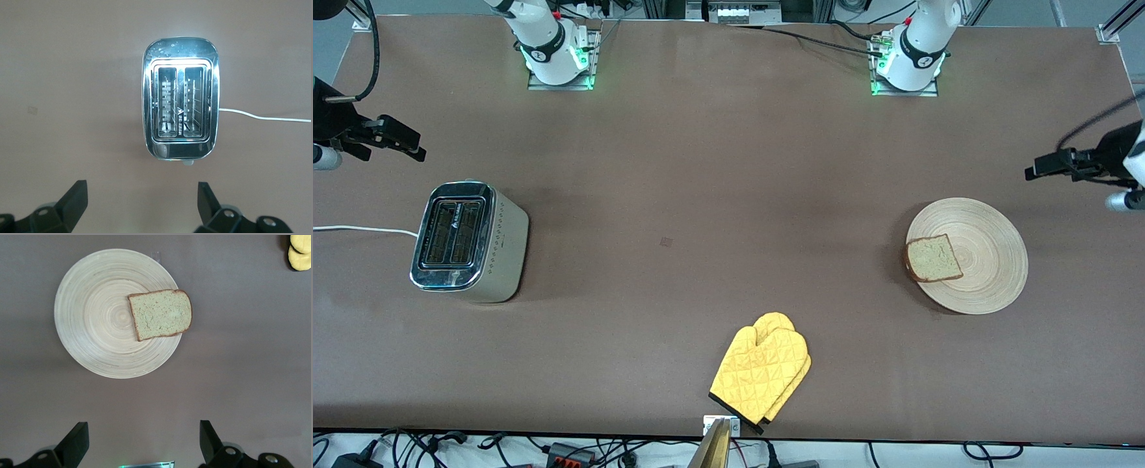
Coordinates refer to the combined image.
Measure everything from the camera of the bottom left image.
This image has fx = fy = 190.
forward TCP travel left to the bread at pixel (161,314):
30 centimetres.
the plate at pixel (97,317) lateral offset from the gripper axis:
Left 14 centimetres.
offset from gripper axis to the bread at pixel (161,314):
Right 2 centimetres, up 13 centimetres.
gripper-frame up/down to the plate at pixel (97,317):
Up 12 centimetres.
